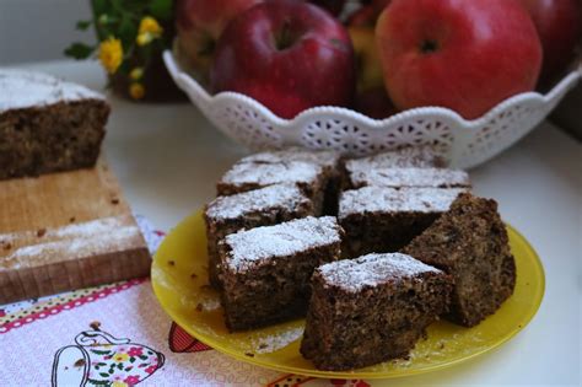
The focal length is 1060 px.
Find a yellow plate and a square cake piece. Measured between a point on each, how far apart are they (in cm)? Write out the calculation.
Yellow plate: pixel (287, 338), depth ≈ 56.8 cm
Square cake piece: pixel (371, 310), depth ≈ 53.8 cm
Offset across the image ≈ 4.6 cm
Depth offset = 56.8 - 53.8 = 3.0 cm
Distance = √(offset across the image² + depth offset²) = √(4.6² + 3.0²) = 5.5 cm
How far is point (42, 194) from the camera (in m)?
0.719
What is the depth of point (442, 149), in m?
0.685
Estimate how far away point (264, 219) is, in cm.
60.8
